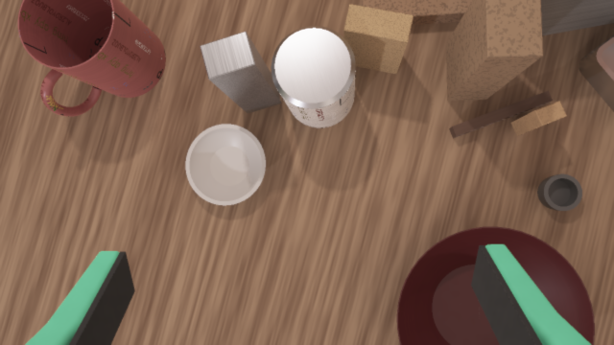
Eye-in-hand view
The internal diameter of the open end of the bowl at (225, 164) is 3in.
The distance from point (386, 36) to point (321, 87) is 3in.
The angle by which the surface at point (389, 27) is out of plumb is 90°.
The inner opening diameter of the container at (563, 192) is 1in.
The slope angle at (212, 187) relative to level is 41°.
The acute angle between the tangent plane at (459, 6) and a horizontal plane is 0°.
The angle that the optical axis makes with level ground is 83°.
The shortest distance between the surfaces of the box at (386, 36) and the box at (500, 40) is 2in.
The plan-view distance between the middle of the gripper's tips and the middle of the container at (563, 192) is 9in.
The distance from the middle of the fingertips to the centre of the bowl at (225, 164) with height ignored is 5in.
